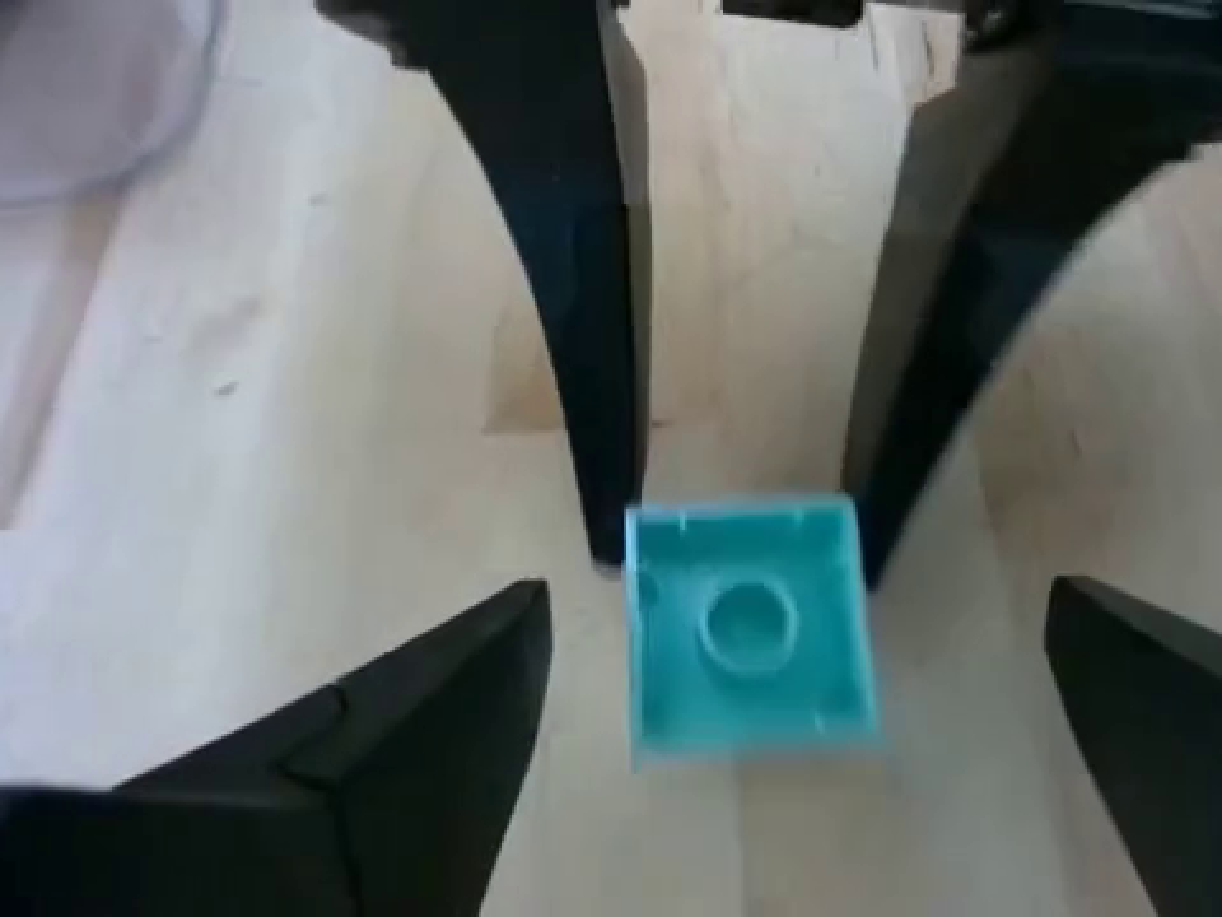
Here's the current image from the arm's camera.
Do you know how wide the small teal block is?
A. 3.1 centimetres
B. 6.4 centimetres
A
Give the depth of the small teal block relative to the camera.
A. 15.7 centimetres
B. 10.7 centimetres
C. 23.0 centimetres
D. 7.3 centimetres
B
